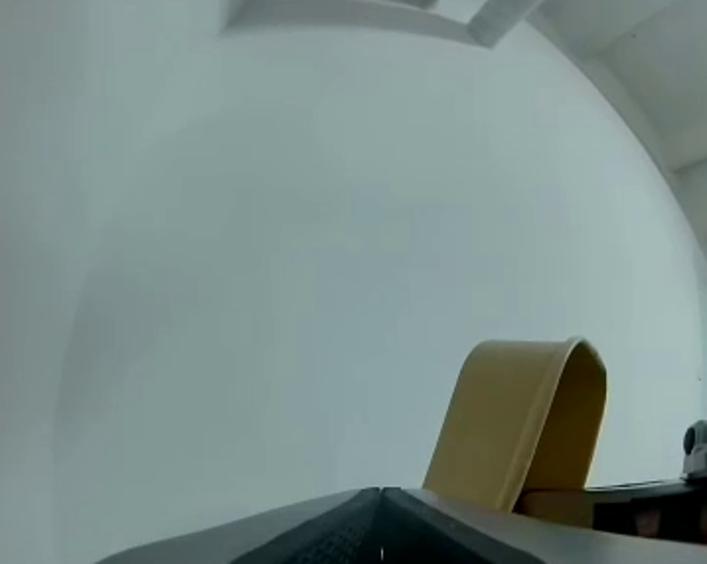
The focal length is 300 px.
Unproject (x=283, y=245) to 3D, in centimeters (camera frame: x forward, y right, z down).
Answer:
(38.3, -8.9, -4.8)

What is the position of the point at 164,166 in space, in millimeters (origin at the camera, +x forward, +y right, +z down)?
(359, -243, -158)

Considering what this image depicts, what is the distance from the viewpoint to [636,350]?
664 millimetres

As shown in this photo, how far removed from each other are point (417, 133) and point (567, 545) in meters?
0.582

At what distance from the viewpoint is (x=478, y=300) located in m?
0.466

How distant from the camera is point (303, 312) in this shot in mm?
368

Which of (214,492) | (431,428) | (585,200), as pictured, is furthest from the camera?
(585,200)

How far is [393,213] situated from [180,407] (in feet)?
1.261

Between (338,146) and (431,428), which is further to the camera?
(338,146)

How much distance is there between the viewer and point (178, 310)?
1.057ft

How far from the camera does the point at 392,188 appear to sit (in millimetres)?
464

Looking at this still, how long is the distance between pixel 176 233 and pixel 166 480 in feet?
0.952

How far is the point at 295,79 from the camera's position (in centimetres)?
46.3

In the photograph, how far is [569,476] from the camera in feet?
0.458

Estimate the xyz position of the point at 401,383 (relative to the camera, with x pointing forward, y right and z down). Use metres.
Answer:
(0.383, 0.065, 0.137)

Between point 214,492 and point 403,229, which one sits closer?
point 214,492

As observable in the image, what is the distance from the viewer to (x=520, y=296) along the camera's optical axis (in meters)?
0.504

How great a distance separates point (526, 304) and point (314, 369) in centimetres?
40.8

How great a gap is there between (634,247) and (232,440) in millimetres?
1264

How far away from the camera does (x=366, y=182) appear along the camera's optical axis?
0.450 metres

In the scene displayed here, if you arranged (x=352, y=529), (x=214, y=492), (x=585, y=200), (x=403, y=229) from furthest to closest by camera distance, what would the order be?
1. (x=585, y=200)
2. (x=403, y=229)
3. (x=214, y=492)
4. (x=352, y=529)

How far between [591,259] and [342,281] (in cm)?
67.1
